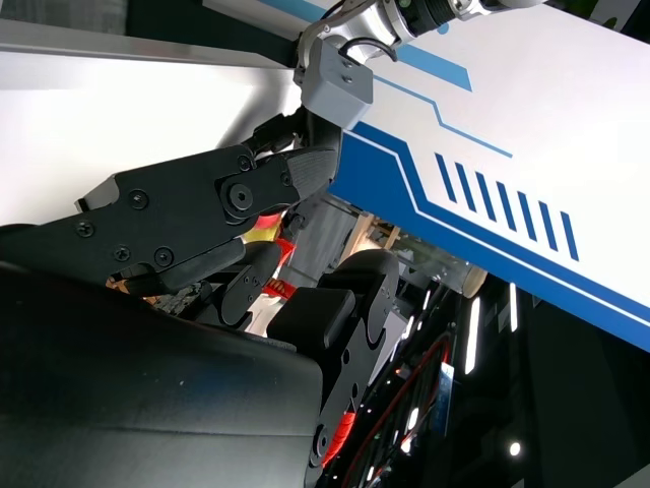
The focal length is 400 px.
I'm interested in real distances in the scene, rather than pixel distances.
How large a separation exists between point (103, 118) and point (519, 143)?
89.6 centimetres

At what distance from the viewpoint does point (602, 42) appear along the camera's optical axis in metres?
0.788

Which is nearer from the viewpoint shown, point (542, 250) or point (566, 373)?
point (542, 250)

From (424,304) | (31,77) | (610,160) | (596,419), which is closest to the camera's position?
(31,77)

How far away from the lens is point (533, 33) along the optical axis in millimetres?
819

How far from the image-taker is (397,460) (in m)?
3.669

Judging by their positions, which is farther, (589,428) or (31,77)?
(589,428)

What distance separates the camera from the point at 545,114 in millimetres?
862

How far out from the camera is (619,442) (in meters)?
2.167

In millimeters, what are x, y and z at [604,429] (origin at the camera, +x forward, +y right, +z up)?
(2285, 1600, -1054)

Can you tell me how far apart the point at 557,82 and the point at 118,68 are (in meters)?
0.893

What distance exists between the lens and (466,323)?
4060 mm

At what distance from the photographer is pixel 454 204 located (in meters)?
1.031

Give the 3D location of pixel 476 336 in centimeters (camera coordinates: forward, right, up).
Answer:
(401.6, 149.8, -89.5)

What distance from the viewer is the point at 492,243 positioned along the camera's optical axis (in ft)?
3.385

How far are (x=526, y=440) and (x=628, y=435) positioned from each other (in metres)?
0.733

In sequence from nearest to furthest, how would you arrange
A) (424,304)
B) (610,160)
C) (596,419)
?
1. (610,160)
2. (596,419)
3. (424,304)

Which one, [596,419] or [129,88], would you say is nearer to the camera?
[129,88]

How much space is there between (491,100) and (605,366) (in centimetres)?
239.7

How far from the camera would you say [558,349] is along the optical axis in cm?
295.8

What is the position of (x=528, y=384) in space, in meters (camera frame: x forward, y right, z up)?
(3.033, 1.533, -1.052)

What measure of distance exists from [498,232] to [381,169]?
0.341 m

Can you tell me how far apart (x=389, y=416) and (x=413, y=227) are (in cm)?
322.0
